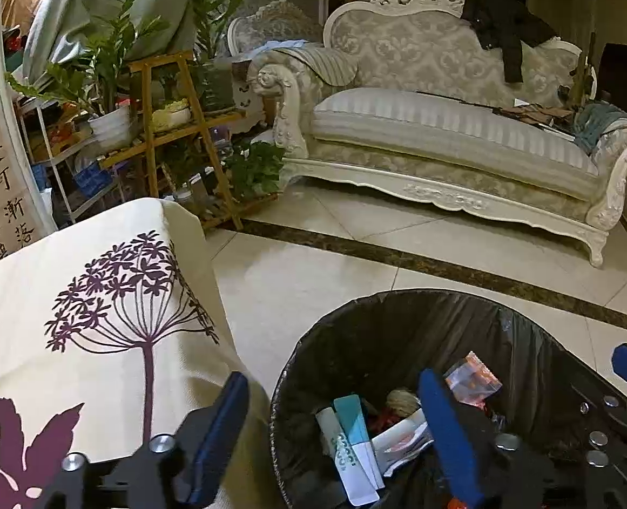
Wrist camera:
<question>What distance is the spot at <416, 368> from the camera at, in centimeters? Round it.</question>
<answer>It's roughly 31 cm from the lens.</answer>
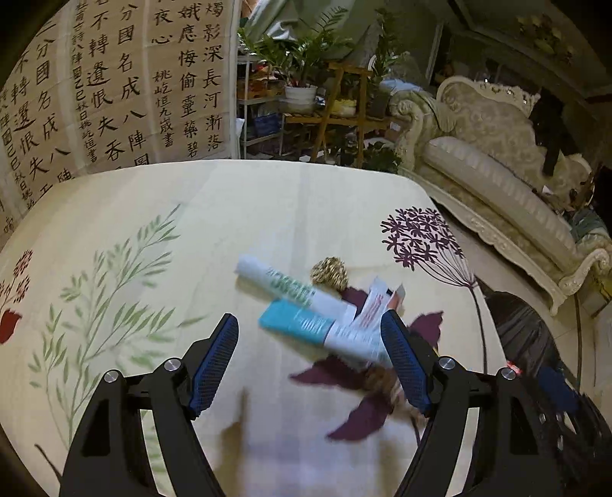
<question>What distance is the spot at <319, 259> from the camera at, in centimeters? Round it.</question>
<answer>It's roughly 20 cm from the lens.</answer>
